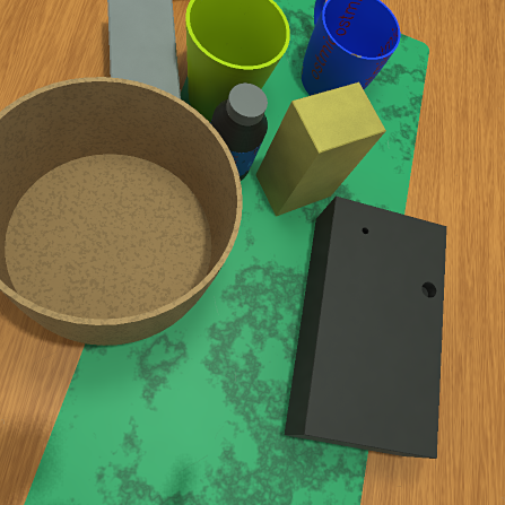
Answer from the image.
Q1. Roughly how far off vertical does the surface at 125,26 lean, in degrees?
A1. Roughly 90°.

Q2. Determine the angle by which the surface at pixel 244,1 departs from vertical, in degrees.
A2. Roughly 7°.

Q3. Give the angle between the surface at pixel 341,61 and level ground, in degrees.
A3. Roughly 89°.

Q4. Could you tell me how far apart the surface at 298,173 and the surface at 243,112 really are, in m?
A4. Roughly 0.064 m.

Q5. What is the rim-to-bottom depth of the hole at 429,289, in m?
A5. Roughly 0.014 m.

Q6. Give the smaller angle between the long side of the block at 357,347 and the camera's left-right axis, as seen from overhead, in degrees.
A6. Roughly 80°.

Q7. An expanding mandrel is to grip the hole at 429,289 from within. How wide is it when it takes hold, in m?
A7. Roughly 0.014 m.

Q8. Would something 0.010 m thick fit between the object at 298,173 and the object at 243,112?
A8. No.

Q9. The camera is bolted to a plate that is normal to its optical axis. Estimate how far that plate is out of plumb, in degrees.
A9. Roughly 68°.

